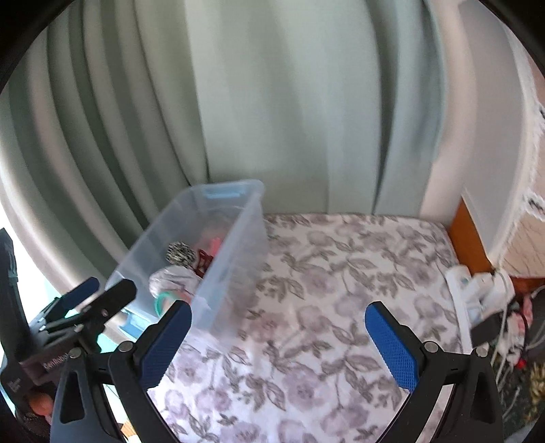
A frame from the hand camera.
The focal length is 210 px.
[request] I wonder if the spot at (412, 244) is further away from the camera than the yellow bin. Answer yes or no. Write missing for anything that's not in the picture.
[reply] missing
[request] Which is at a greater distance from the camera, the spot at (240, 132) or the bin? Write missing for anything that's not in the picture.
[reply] the spot at (240, 132)
